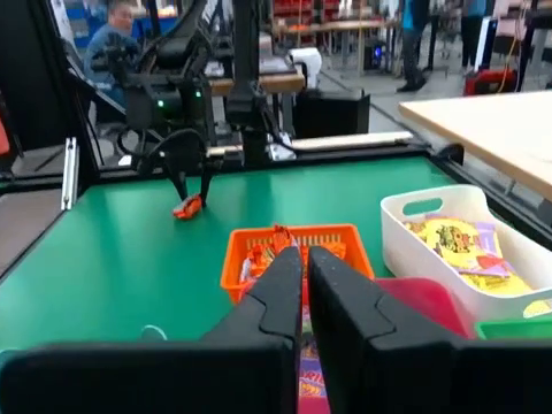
Question: Camera-to-point column 87, row 282 range? Measure in metres. Roughly is fine.
Answer: 0.48

Question: Camera-to-point column 247, row 194 range? Measure in metres. Roughly is fine.
Answer: 0.69

Question: Camera-to-point column 201, row 60 range? Measure in metres. Roughly is fine.
Answer: 0.55

Question: Camera-to-point column 301, row 31 range? Measure in metres. Roughly is fine.
Answer: 4.47

Question: Camera-to-point column 437, row 230 range? Measure in metres. Roughly is fine.
Answer: 0.42

Question: Camera-to-point column 462, row 55 range? Measure in metres. Roughly is fine.
Answer: 4.30

Question: Distance of point column 247, row 194 relative to point column 87, row 282? Measure in metres. Roughly is fine.
Answer: 0.31

Question: Measure how far point column 462, row 55 and point column 201, row 60 are from each other. Measure in metres. Roughly is fine.
Answer: 4.62

